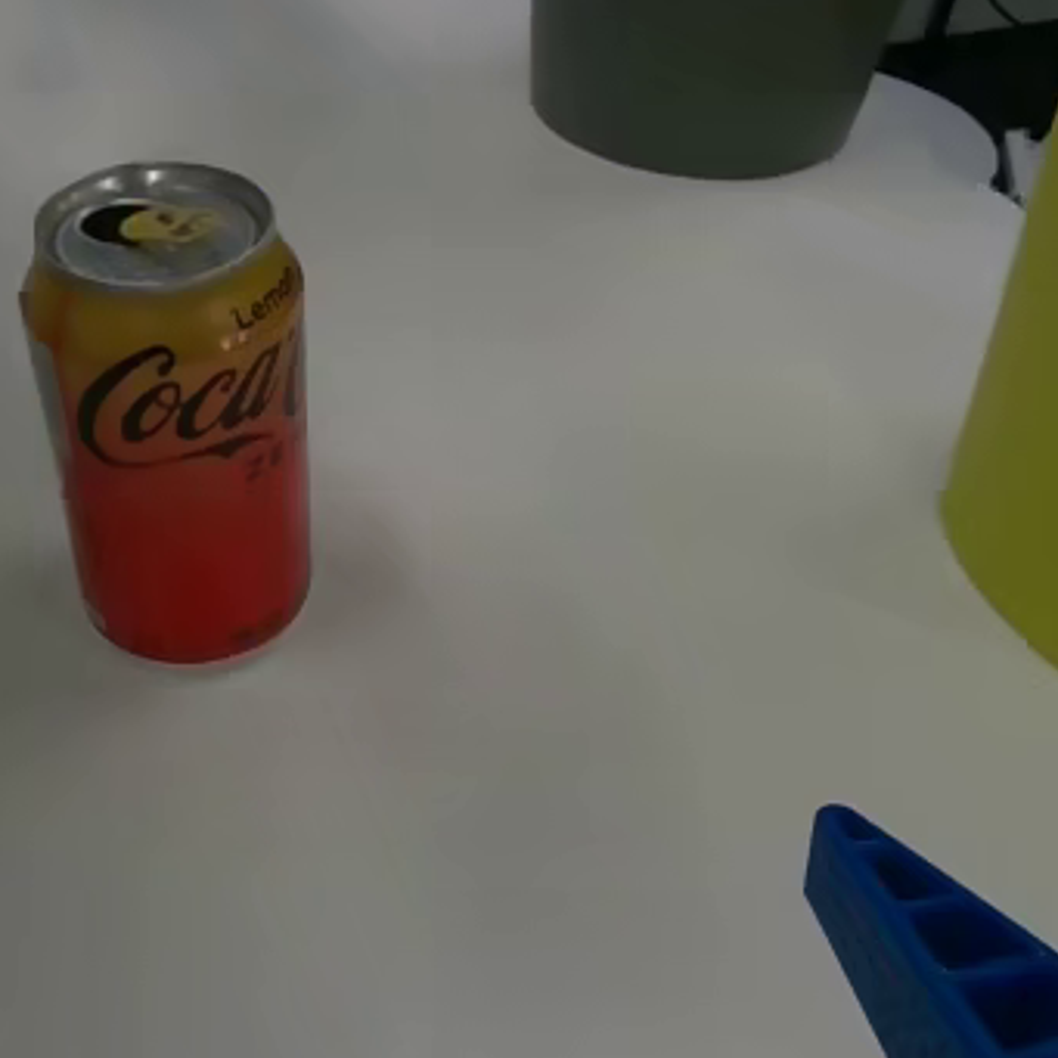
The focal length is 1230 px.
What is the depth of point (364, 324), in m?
0.460
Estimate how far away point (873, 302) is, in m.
0.474
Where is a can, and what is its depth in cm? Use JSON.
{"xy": [175, 411], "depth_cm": 26.9}
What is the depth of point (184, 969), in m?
0.269
